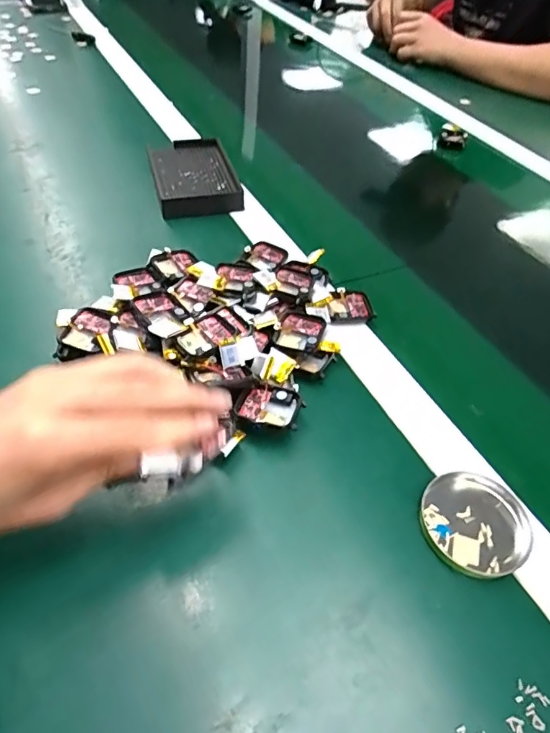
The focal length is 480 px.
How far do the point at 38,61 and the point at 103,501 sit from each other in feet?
2.73

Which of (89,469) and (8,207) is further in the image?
(8,207)

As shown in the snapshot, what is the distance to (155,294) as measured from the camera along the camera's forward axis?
1.298 feet

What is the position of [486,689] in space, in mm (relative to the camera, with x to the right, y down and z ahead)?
(109, 167, 250)

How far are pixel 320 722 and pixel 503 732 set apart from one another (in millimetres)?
91

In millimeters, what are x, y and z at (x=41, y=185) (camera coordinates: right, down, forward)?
(-266, -206, 551)

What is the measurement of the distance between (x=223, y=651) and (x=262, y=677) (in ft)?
0.08

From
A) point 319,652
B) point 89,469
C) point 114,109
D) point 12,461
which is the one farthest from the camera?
point 114,109

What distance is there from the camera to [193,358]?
349mm

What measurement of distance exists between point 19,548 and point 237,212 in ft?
1.29

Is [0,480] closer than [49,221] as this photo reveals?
Yes

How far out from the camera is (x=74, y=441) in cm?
21.1

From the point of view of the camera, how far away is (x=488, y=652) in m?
0.26

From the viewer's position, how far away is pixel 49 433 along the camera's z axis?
0.20 metres

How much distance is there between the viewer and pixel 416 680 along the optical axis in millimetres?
251

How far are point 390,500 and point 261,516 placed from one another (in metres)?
0.09

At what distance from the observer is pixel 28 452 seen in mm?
202

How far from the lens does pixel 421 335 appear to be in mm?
481

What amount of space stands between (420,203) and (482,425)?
99.0 centimetres

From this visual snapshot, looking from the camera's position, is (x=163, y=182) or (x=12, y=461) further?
(x=163, y=182)

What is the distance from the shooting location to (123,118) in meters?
0.65

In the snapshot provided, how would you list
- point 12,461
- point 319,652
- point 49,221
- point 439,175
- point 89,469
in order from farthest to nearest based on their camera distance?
point 439,175, point 49,221, point 319,652, point 89,469, point 12,461

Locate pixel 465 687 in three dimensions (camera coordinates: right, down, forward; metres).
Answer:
(0.099, 0.166, 0.250)
